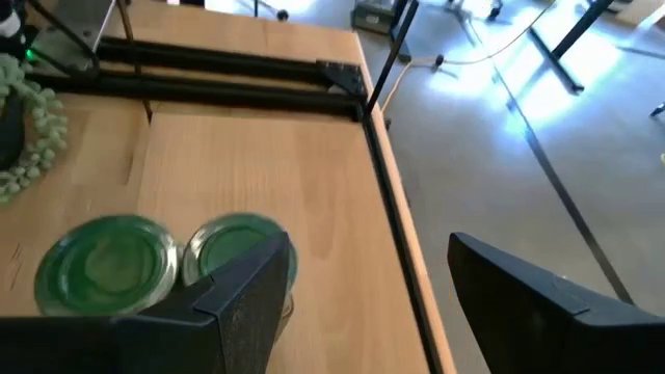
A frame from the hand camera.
Counting pixel columns from the left edge, does the green cap at (239, 230) sit in a higher-numbered column than the green-capped spice jar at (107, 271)?
=> yes
Would the green-capped spice jar appear on the left or right if this photo were shown mirrored?
=> right
Which answer, left or right, is the mistaken side of the gripper where the green cap at (239, 230) sits in the camera view?
=> right
